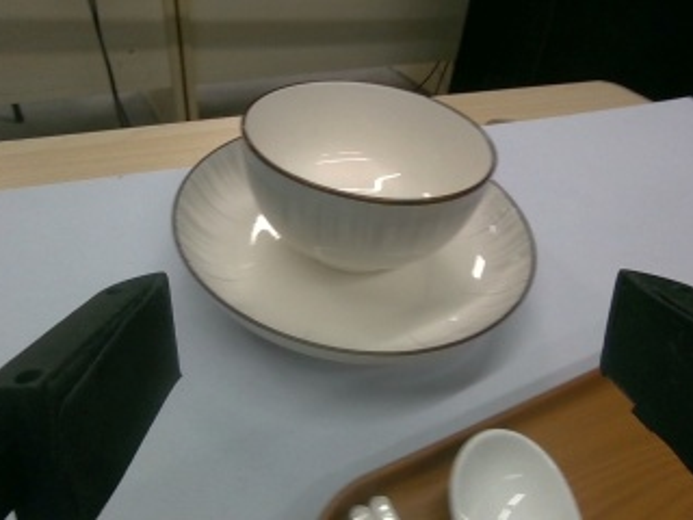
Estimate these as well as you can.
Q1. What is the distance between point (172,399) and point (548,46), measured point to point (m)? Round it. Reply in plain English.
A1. A straight line from point (172,399) to point (548,46) would be 1.43 meters long.

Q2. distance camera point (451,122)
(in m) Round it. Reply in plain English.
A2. Measured from the camera, point (451,122) is 0.24 meters away.

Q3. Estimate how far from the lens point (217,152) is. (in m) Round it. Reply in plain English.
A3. Point (217,152) sits 0.26 meters from the camera.

